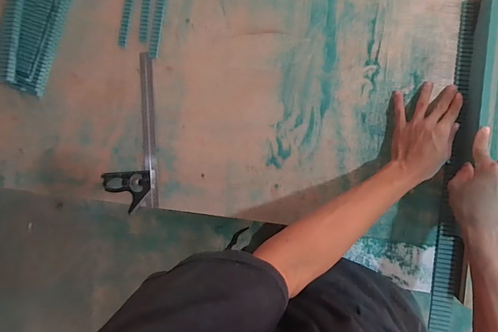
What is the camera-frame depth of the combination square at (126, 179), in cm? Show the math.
Opposite edges: (143, 51), (148, 207)
True size across the view ≈ 30.5 cm
Size in the image = √((148 - 143)² + (207 - 51)²) = 156 px
Focal length ≈ 330 px
Distance = focal length × true size / size in the image = 330 × 30.5 / 156 = 64.5 cm
